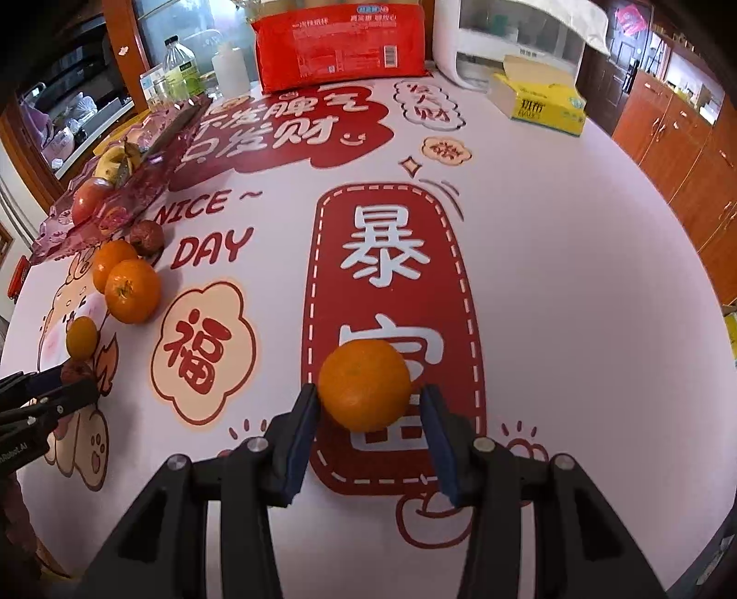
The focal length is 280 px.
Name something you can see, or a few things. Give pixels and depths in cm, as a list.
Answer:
- round orange mandarin (364, 385): 10.1 cm

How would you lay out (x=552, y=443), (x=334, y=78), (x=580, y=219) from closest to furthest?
(x=552, y=443)
(x=580, y=219)
(x=334, y=78)

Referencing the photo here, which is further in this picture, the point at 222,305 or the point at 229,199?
the point at 229,199

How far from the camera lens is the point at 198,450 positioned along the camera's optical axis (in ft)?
0.392

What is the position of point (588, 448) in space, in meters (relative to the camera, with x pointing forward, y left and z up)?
(0.111, -0.126, -0.075)

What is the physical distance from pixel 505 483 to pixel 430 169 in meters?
0.232

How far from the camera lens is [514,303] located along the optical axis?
0.506ft

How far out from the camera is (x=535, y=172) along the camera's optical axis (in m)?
0.220

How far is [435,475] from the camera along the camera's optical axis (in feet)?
0.377

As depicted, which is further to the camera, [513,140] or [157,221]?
[513,140]

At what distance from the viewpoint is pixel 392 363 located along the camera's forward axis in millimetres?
107

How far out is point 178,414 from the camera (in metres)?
0.128

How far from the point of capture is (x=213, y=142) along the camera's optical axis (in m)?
0.271

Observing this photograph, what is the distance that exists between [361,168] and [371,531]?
0.828 feet

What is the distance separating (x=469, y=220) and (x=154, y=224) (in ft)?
0.823

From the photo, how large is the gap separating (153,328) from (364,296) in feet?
0.487

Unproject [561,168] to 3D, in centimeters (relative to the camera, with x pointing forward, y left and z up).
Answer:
(22.9, -21.5, 16.7)

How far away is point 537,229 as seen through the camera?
18.3 centimetres
